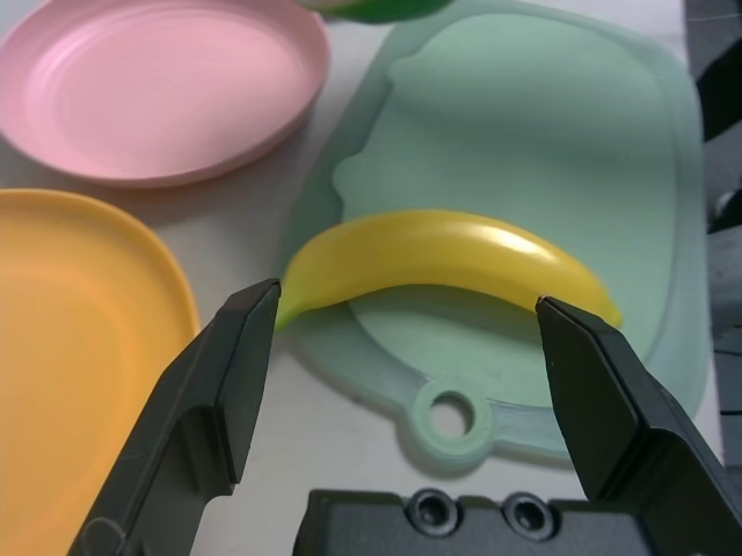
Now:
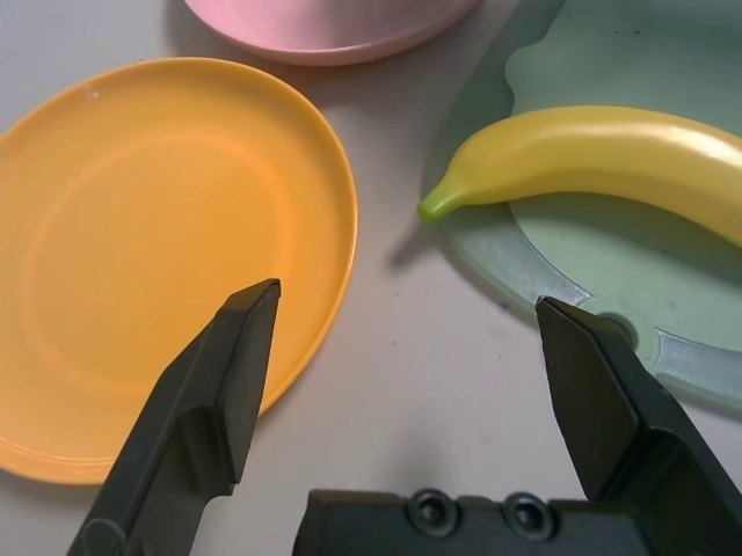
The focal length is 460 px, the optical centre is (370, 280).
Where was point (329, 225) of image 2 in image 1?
[175, 345]
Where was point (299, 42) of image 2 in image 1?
[133, 163]
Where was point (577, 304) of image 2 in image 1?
[420, 386]
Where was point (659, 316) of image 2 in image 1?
[489, 387]
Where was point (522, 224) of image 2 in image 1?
[362, 320]
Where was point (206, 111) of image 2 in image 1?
[31, 240]
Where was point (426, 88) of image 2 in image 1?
[263, 200]
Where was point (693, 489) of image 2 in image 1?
on the gripper
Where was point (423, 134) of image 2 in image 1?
[264, 244]
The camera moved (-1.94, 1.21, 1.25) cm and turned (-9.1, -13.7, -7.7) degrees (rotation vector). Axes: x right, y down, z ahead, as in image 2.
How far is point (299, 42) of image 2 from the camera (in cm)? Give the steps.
In image 1: (133, 163)
Lens distortion: small
Corrected for the turn = (133, 163) rotated by (9.1, 13.7, 7.7) degrees = (271, 72)
Disparity in y = 72 − 42 = 30 px
Pixels from centre = 72 − 280 = -208 px
Depth = (focal length × move down − pixels from centre × move ahead) / disparity = (460 × 1.21 − (-208) × 1.25) / 30 = (556.6 − (-260)) / 30 = 816.6 / 30 = 27.2 cm
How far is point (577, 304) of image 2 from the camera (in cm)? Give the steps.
In image 1: (420, 386)
Lens distortion: small
Corrected for the turn = (420, 386) rotated by (9.1, 13.7, 7.7) degrees = (523, 328)
Disparity in x = 523 − 577 = -54 px
Pixels from centre = 523 − 370 = 153 px
Depth = (focal length × move right − pixels from centre × move ahead) / disparity = (460 × (-1.94) − 153 × 1.25) / (-54) = (-892.4 − 191.25) / (-54) = -1083.65 / (-54) = 20.1 cm
